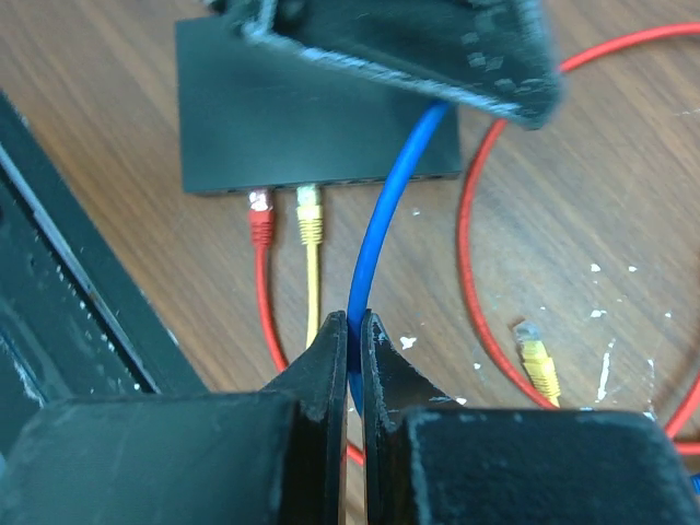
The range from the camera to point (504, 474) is 3 centimeters.
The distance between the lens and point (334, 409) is 7 centimeters.
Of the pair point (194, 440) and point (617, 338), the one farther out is point (617, 338).
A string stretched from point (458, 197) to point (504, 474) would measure 23 centimeters.
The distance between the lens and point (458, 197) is 25 centimeters.
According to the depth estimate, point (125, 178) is 28 centimeters from the camera.
